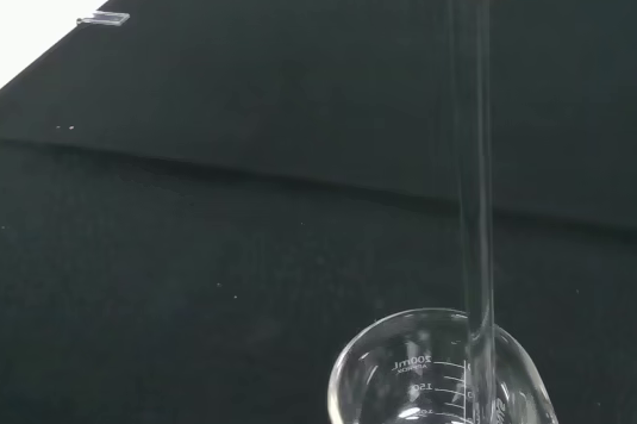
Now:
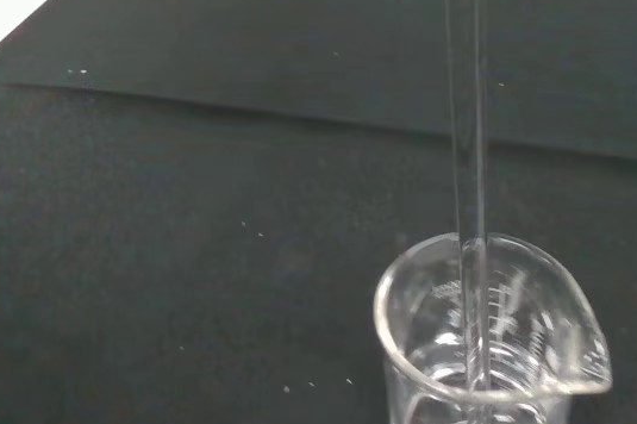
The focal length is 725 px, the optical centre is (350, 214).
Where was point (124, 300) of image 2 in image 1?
[91, 365]
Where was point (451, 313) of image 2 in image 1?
[415, 388]
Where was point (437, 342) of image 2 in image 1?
[401, 417]
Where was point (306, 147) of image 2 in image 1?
[286, 208]
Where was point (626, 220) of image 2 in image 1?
[605, 290]
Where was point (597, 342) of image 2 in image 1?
out of view
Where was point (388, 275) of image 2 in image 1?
[344, 353]
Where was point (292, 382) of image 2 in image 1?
out of view
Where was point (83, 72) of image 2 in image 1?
[71, 128]
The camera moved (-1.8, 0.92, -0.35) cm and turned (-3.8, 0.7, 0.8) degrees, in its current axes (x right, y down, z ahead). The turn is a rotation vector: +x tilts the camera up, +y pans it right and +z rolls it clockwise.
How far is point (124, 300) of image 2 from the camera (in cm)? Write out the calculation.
Same point in image 1: (91, 365)
Lens distortion: small
Without the rotation = (91, 365) rotated by (3.8, -0.7, -0.8) degrees = (86, 320)
Shift in x = 86 - 124 = -38 px
Pixels from centre = 86 - 350 = -264 px
Depth = (focal length × move right - pixels from centre × move ahead) / shift = (725 × (-1.8) - (-264) × (-0.35)) / (-38) = (-1305 - 92.4) / (-38) = -1397.4 / (-38) = 36.8 cm
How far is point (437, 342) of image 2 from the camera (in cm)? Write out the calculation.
Same point in image 1: (401, 417)
Lens distortion: small
Without the rotation = (401, 417) rotated by (3.8, -0.7, -0.8) degrees = (394, 365)
Shift in x = 394 - 437 = -43 px
Pixels from centre = 394 - 350 = 44 px
Depth = (focal length × move right - pixels from centre × move ahead) / shift = (725 × (-1.8) - 44 × (-0.35)) / (-43) = (-1305 - (-15.4)) / (-43) = -1289.6 / (-43) = 30.0 cm
